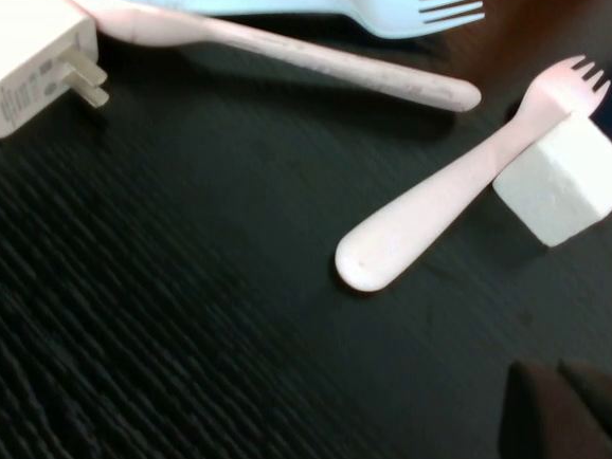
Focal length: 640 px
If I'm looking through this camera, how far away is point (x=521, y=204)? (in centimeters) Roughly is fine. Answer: about 24cm
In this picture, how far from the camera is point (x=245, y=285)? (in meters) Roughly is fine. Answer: about 0.21m
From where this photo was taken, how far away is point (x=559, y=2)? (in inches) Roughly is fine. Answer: about 12in
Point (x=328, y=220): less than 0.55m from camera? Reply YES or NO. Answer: YES
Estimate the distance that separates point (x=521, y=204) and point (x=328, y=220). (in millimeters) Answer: about 75mm
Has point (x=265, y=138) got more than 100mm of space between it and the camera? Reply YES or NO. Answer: YES
